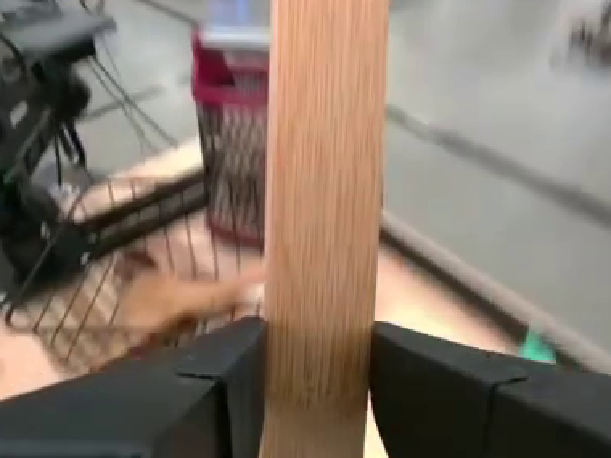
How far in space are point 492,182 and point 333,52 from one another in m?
2.342

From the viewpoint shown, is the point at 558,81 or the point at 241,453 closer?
the point at 241,453

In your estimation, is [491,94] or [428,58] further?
[428,58]

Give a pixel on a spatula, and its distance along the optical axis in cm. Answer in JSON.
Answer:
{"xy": [322, 172], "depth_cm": 9.6}

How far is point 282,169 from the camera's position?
0.096m

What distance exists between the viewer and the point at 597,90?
8.982ft

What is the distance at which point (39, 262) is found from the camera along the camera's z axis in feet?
2.024

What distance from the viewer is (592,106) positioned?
2.628 meters

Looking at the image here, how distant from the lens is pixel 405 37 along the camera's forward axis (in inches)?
144.09

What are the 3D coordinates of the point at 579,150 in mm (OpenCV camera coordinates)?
(1197, -343, 2378)

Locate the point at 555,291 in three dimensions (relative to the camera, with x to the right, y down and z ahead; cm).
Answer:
(83.2, 21.1, 178.8)

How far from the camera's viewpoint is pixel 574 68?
295.5cm

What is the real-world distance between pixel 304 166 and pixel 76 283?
624mm

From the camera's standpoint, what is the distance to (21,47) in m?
0.931

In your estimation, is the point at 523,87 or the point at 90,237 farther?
the point at 523,87

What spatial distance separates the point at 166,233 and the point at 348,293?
644 mm

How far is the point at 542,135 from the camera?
2517 millimetres

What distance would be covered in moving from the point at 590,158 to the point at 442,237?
2.663 ft
